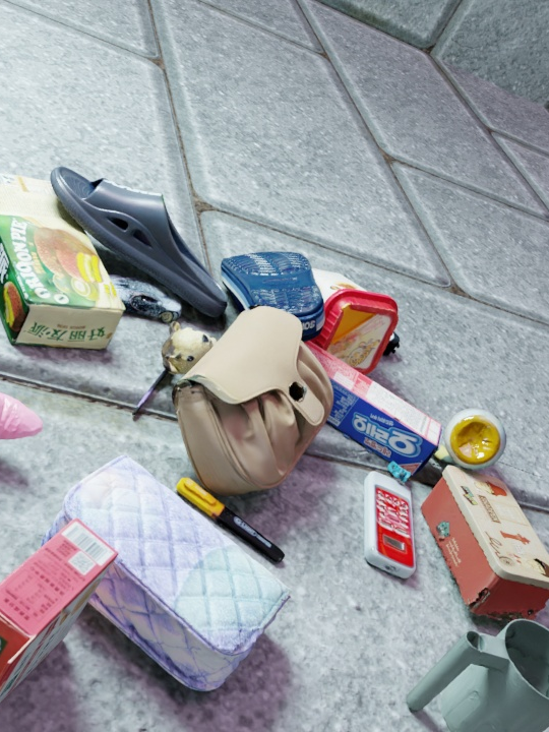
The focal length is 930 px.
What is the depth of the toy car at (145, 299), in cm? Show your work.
Opposite edges: (114, 287), (181, 307)
Actual size across the line of sight ~ 8.3 cm
Size in pixels = sqrt((181 - 114)**2 + (307 - 287)**2) = 70 px
Distance from the camera = focal length * actual size / size in pixels = 930 * 8.3 / 70 = 110.3 cm
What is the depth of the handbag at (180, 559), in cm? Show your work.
Opposite edges: (66, 493), (250, 650)
Actual size across the line of sight ~ 20.0 cm
Size in pixels = sqrt((250 - 66)**2 + (650 - 493)**2) = 242 px
Distance from the camera = focal length * actual size / size in pixels = 930 * 20.0 / 242 = 76.9 cm
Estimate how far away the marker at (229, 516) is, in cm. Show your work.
Opposite edges: (178, 482), (282, 560)
Actual size across the line of sight ~ 12.5 cm
Size in pixels = sqrt((282 - 178)**2 + (560 - 482)**2) = 130 px
Distance from the camera = focal length * actual size / size in pixels = 930 * 12.5 / 130 = 89.4 cm
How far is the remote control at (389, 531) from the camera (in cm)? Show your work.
Opposite edges: (390, 477), (389, 574)
Actual size across the line of sight ~ 10.4 cm
Size in pixels = sqrt((390 - 389)**2 + (574 - 477)**2) = 97 px
Distance from the camera = focal length * actual size / size in pixels = 930 * 10.4 / 97 = 99.7 cm
